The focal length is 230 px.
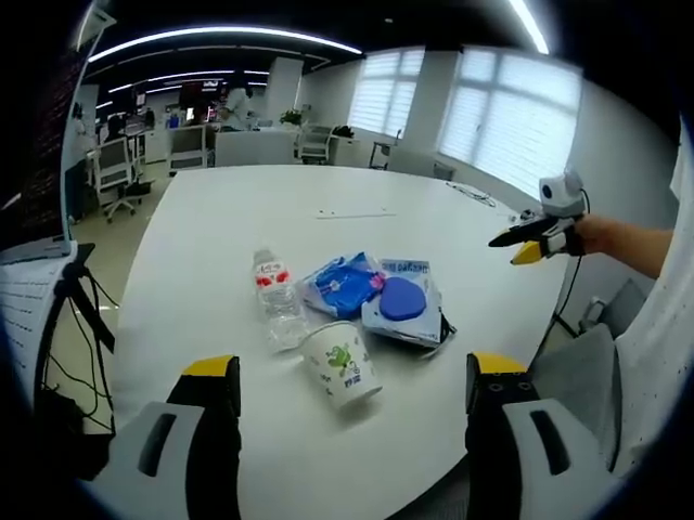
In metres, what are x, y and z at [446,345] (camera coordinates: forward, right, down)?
(0.317, 0.145, 0.136)

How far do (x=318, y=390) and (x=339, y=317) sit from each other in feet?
0.379

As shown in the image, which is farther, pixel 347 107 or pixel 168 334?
pixel 347 107

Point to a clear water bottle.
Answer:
[278, 302]

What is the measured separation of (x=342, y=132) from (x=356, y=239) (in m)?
3.440

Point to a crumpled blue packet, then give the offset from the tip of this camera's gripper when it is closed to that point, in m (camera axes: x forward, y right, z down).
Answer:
(345, 284), offset (0.233, -0.010, -0.009)

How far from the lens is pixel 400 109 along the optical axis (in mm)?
3076

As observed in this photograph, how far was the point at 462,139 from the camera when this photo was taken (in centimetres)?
238.4

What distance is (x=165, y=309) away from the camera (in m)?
0.246

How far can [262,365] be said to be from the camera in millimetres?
234

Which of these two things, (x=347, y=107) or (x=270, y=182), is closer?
(x=270, y=182)

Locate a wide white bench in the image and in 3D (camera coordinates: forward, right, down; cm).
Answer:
(325, 184), at (85.5, -10.6, -28.5)

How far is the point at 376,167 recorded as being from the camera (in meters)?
3.259

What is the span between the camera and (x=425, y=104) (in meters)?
2.648

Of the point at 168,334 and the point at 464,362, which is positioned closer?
the point at 168,334

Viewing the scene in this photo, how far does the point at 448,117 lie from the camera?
2456mm

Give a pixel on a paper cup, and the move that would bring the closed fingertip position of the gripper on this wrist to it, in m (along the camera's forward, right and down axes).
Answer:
[343, 365], offset (0.078, -0.007, 0.053)

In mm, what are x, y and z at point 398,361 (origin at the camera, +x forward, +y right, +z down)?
(280, 61, 138)

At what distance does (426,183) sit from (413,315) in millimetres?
1242

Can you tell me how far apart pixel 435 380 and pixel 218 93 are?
3.619 meters

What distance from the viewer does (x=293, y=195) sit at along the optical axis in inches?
27.31
